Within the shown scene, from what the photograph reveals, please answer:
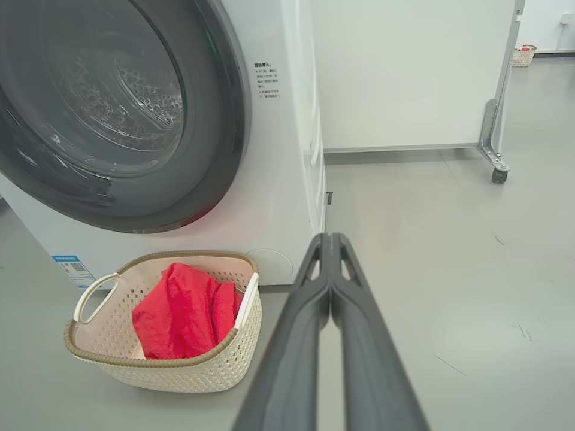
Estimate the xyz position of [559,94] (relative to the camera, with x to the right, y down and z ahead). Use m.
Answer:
(1.687, -0.762, 1.656)

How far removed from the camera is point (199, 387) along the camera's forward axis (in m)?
0.49

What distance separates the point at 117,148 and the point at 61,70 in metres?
0.14

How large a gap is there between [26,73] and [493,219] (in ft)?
3.57

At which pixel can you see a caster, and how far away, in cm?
[497,174], 92.9 cm

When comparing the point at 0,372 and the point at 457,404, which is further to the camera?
the point at 0,372

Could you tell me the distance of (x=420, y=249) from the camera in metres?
0.74

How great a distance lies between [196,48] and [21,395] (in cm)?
71.4

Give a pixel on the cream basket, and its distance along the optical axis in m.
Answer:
[174, 372], 0.455 m

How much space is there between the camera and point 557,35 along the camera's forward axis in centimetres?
273.9

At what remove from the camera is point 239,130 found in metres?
0.43

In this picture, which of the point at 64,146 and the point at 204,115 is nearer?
the point at 204,115

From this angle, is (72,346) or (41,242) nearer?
(72,346)

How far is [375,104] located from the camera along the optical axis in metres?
1.05

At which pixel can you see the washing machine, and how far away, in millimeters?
(288,149), 485 millimeters

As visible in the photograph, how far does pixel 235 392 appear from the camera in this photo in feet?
1.67

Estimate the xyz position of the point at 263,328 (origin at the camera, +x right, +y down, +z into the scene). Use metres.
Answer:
(-0.052, 0.237, 0.604)

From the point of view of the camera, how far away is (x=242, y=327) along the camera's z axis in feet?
1.50

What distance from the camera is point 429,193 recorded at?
949 mm

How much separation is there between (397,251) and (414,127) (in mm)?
562
